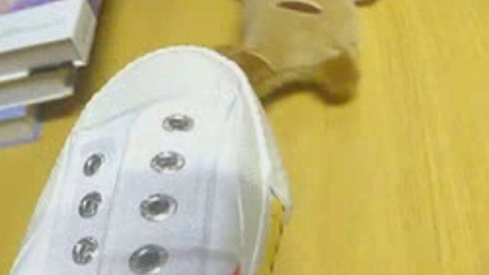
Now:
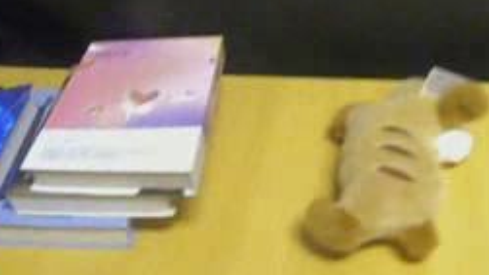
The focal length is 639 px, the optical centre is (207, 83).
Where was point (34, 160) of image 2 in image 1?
out of view
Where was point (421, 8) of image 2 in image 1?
out of view
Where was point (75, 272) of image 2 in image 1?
out of view
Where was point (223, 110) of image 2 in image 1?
out of view
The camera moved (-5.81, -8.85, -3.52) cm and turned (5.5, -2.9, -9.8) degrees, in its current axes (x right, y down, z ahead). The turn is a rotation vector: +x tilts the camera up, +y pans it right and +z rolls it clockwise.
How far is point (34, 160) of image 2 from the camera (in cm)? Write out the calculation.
In image 1: out of view, so can't triangulate
Depth by eye ≈ 55.7 cm
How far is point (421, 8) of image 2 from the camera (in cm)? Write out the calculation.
In image 1: out of view, so can't triangulate
Depth by eye ≈ 76.3 cm
